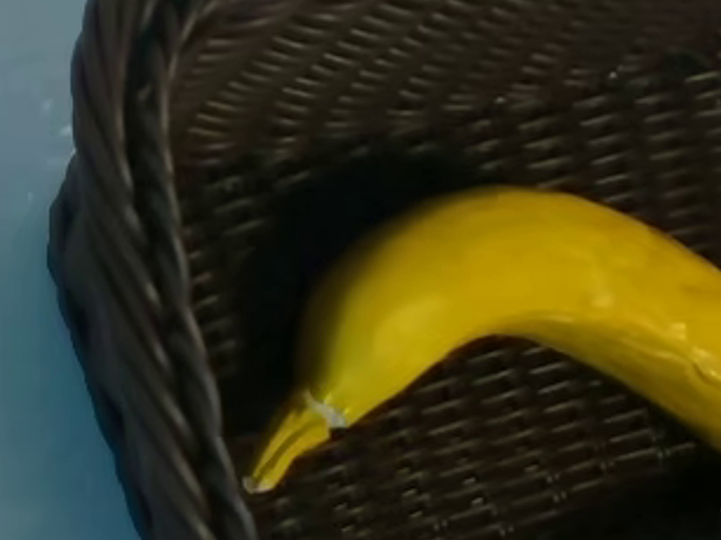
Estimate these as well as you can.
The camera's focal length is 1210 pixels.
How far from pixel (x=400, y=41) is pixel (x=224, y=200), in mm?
~38 millimetres
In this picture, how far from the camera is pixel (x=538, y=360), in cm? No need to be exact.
~23 centimetres
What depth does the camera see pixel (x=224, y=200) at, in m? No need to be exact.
~0.20 metres
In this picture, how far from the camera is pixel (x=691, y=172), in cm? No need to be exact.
~25 centimetres
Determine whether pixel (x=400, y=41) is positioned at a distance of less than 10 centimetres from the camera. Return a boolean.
false
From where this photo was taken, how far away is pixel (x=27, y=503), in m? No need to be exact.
~0.18 metres
